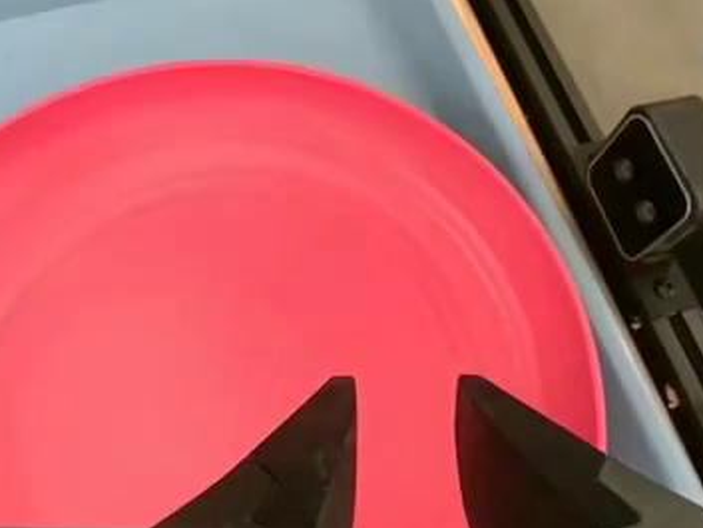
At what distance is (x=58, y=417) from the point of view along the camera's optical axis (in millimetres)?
221

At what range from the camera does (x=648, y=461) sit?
213mm

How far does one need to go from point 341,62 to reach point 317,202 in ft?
0.288

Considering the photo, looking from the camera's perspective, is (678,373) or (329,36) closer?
(678,373)

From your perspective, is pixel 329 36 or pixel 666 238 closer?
pixel 666 238

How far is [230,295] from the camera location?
243 millimetres

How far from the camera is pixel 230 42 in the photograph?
0.305 meters

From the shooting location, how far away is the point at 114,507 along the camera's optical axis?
0.685 feet

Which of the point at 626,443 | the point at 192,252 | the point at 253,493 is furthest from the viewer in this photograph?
the point at 192,252

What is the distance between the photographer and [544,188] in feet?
0.814

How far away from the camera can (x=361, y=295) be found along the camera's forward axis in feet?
0.793

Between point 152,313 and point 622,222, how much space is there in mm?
182

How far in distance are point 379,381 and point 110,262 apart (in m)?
0.111

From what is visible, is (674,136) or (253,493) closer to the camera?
(253,493)

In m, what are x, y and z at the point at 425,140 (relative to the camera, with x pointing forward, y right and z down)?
(0.240, 0.027, -0.045)

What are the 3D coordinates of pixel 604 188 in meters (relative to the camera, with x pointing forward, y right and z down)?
(0.256, 0.099, -0.029)

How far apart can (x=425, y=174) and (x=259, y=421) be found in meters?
0.107

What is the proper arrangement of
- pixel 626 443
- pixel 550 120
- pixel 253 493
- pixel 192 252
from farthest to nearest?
pixel 550 120
pixel 192 252
pixel 626 443
pixel 253 493

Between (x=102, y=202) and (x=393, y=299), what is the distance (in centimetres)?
11.7

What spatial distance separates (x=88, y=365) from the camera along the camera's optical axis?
22.9 cm

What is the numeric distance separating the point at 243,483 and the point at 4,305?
0.201 metres

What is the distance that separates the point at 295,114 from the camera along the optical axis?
0.249 metres

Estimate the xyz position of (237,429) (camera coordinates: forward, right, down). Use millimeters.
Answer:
(222, -40, 58)
